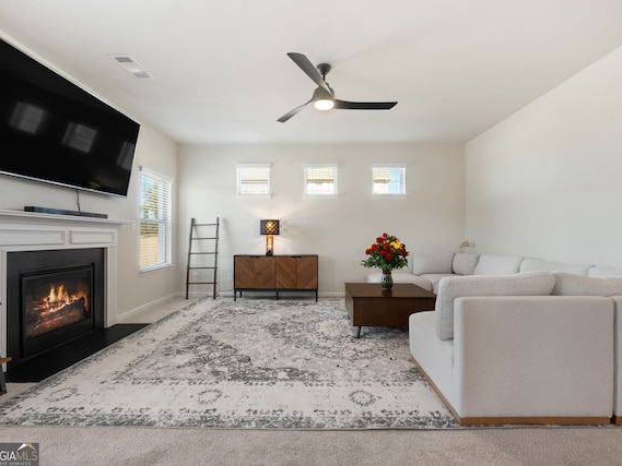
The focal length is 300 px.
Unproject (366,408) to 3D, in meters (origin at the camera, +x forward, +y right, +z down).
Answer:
(1.95, 0.37, 1.15)

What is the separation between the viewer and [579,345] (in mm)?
1697

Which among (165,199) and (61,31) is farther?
(165,199)

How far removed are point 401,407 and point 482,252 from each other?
3.98 m

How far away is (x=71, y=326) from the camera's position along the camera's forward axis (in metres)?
3.31

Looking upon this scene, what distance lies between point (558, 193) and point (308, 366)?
3.46 meters

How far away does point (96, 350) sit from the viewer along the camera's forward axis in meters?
2.97

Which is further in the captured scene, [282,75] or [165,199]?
[165,199]

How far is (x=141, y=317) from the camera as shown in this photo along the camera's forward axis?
13.9ft

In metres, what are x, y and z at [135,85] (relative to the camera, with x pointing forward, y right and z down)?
(3.48, -2.01, -1.69)

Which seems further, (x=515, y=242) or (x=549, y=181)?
(x=515, y=242)

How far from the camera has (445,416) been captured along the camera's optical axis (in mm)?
1846

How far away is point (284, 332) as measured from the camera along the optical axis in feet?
11.7

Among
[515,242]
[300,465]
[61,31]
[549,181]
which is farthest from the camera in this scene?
[515,242]

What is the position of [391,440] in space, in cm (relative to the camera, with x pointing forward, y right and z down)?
(165, 45, 116)

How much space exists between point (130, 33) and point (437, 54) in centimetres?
273

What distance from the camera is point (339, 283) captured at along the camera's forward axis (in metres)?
5.68

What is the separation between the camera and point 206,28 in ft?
8.17

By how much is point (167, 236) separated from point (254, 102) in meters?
3.02

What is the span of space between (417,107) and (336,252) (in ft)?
9.32

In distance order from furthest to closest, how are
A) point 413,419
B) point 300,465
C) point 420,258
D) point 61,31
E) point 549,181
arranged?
point 420,258, point 549,181, point 61,31, point 413,419, point 300,465

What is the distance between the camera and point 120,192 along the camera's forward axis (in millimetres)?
3892

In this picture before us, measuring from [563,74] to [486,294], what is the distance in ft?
9.66
